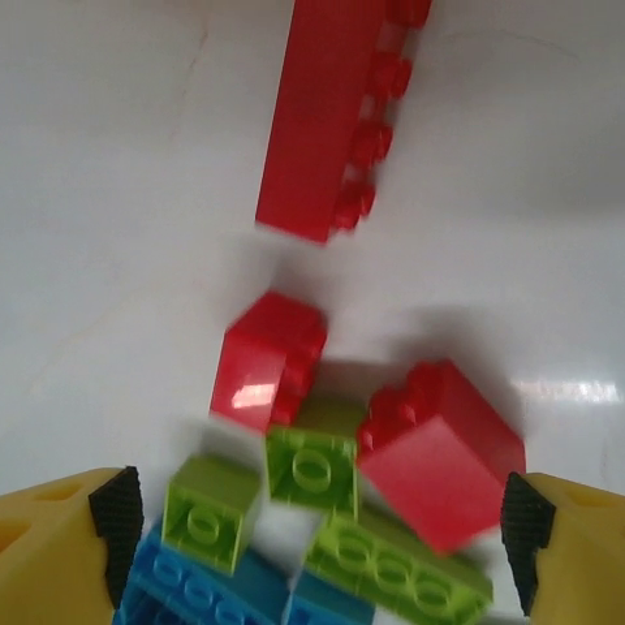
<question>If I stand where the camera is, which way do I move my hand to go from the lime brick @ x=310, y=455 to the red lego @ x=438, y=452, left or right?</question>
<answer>right</answer>
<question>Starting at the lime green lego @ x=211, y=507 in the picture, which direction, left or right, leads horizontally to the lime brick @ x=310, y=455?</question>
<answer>right</answer>
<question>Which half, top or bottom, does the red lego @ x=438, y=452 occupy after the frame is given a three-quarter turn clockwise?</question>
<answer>top</answer>
